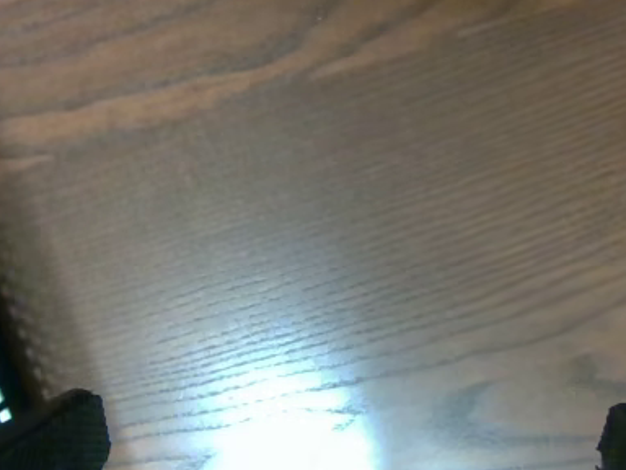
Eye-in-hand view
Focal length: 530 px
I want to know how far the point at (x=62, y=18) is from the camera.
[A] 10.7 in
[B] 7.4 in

[A]

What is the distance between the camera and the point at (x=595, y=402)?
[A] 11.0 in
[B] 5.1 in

[A]

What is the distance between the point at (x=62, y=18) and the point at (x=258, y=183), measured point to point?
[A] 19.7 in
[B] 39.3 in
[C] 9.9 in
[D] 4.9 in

[D]

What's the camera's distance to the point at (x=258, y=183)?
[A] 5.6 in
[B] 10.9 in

[B]

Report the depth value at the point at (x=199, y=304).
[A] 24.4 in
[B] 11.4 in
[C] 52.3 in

[B]

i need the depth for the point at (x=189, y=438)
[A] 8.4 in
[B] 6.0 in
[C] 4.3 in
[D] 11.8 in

[D]

